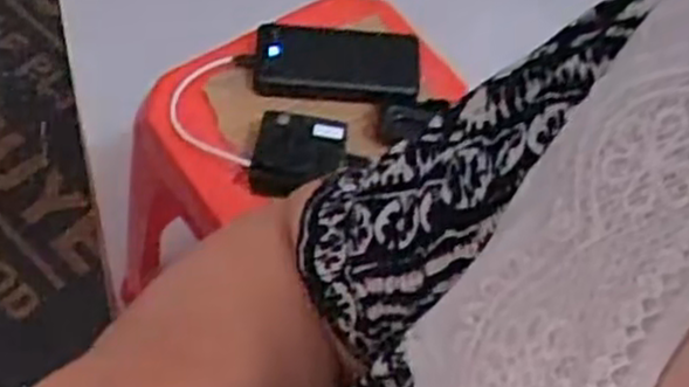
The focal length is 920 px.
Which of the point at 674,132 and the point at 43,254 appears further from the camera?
the point at 43,254

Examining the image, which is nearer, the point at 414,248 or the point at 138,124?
the point at 414,248

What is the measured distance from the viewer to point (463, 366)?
27.1cm

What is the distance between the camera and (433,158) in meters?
0.325

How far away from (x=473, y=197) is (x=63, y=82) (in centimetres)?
24.2

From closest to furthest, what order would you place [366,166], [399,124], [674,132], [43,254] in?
1. [674,132]
2. [366,166]
3. [43,254]
4. [399,124]

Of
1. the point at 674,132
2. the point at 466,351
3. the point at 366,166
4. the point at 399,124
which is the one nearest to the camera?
the point at 674,132

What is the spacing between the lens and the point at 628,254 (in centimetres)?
23.8

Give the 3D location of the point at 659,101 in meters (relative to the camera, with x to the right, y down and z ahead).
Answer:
(0.080, -0.024, 0.240)

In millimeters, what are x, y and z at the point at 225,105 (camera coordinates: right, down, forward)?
(-112, -83, 857)

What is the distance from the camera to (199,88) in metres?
0.867

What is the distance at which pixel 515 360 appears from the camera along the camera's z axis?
9.99 inches

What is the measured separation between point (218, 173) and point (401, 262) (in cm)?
54.2

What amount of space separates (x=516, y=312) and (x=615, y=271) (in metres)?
0.032

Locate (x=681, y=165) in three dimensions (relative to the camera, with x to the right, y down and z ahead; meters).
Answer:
(0.084, -0.007, 0.235)

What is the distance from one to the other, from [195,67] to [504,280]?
26.32 inches

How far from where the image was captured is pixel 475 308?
0.897 ft

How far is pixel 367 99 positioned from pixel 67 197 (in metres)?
0.486

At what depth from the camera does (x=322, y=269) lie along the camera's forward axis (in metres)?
0.350

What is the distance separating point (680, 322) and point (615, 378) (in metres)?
0.020

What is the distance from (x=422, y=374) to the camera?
0.939 ft

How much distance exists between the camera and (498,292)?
26.7 centimetres

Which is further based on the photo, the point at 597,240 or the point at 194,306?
the point at 194,306
